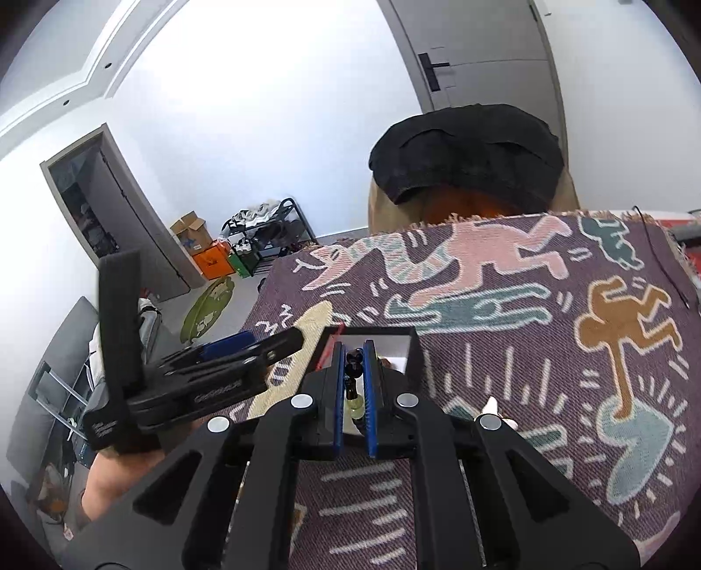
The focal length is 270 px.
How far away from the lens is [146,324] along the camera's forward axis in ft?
3.85

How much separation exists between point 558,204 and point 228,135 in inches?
78.14

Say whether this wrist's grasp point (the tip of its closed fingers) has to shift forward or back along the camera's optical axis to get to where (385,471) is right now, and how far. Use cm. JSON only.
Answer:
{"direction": "forward", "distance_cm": 7.7}

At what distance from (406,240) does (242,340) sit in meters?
0.31

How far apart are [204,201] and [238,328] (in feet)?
3.86

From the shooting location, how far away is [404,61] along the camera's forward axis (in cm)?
108.5

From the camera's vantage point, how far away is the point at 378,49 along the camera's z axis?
1069 mm

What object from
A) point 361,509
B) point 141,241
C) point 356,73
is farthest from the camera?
point 141,241

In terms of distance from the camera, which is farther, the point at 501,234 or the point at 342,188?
the point at 342,188

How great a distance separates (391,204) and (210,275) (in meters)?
2.45

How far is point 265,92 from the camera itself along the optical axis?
1357mm

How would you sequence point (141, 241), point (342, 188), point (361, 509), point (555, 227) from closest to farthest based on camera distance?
point (361, 509)
point (555, 227)
point (342, 188)
point (141, 241)

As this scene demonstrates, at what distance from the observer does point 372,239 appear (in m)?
0.47

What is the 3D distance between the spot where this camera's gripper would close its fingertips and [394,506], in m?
0.17

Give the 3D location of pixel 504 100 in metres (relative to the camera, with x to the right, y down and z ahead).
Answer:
(0.865, -1.017, 1.084)

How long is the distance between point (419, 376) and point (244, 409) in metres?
0.24

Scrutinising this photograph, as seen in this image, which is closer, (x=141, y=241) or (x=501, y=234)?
(x=501, y=234)

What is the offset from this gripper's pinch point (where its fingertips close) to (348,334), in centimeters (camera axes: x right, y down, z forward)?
(-0.3, 2.3, 16.2)

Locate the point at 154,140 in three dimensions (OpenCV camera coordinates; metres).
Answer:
(-1.736, -1.238, 1.663)

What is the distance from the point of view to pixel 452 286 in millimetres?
351

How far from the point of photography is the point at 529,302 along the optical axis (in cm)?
27.8

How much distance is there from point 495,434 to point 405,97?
1633mm

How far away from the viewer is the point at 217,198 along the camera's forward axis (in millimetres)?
2003

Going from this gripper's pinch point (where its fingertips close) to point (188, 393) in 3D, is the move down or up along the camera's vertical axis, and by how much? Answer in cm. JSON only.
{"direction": "down", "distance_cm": 2.1}

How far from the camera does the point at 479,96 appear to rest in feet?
3.66

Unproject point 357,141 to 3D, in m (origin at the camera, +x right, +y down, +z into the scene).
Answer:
(0.039, -0.856, 1.507)

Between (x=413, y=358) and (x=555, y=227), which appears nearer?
(x=413, y=358)
